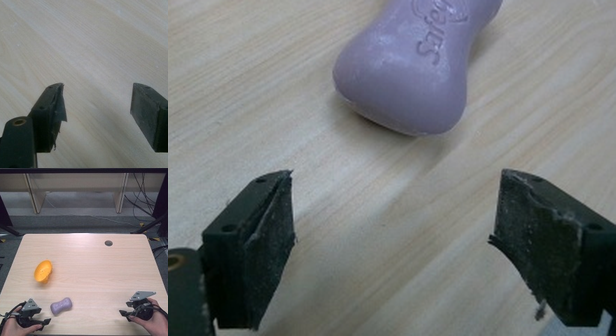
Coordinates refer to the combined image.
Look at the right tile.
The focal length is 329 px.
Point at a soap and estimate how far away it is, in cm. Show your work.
Position in the image: (420, 57)
Opposite edges: (364, 29), (467, 65)
Size in the image = sqrt((467 - 364)^2 + (65 - 29)^2) = 109 px
Actual size ≈ 3.9 cm
Distance from the camera = focal length * actual size / size in the image = 329 * 3.9 / 109 = 11.8 cm
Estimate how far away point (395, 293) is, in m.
0.112
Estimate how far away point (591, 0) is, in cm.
18.6
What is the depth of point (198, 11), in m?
0.144
